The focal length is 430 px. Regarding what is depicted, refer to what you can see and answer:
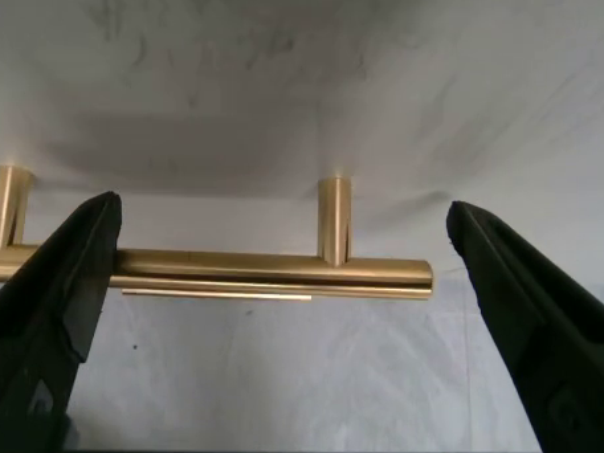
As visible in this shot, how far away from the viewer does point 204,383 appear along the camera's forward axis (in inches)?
19.39

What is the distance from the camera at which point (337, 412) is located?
50.8 cm

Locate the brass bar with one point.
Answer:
(166, 266)

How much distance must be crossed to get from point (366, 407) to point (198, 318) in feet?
0.719

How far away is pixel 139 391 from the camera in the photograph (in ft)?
1.578

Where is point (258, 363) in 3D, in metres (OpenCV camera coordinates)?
(-0.051, 0.158, 0.504)

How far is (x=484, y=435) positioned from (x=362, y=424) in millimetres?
142

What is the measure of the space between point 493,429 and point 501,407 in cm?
2.7

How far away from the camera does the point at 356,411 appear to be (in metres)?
0.511

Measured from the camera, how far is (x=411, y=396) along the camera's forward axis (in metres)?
0.522

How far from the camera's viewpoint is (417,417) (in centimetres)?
52.0

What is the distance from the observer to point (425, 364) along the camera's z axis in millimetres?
530

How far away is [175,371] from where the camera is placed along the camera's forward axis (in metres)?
0.490

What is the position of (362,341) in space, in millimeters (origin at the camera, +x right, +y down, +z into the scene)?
(69, 134, 524)

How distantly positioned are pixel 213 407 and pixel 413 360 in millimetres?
238
